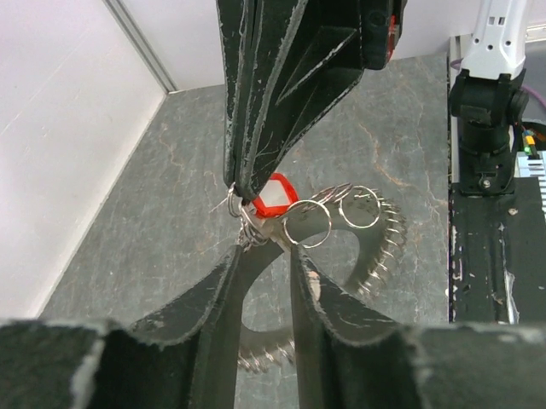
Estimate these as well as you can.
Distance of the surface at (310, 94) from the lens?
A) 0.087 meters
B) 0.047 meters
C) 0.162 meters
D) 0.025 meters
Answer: C
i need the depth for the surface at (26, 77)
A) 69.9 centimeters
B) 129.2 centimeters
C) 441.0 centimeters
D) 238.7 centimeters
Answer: A
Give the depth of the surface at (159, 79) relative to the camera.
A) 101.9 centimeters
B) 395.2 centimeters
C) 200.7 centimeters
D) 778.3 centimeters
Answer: A
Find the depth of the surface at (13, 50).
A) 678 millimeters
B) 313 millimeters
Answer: A
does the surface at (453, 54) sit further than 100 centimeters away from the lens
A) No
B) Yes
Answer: A
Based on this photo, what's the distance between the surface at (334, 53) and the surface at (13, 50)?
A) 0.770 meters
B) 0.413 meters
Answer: A
